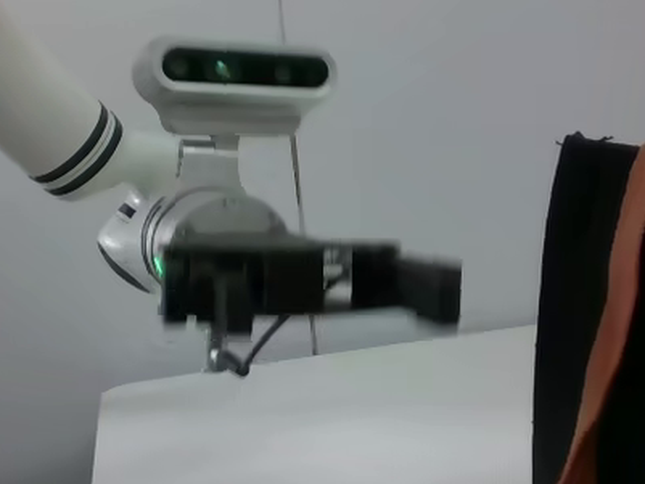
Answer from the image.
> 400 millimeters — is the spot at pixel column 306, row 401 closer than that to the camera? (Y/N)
N
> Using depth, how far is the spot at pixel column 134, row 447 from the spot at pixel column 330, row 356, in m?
approx. 0.235 meters
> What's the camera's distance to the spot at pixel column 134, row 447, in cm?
approx. 68.5 centimeters
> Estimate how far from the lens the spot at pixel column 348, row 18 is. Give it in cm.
approx. 84.9 centimeters
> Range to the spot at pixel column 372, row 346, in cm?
approx. 89.0 centimeters
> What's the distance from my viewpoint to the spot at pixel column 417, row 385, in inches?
approx. 30.1 inches
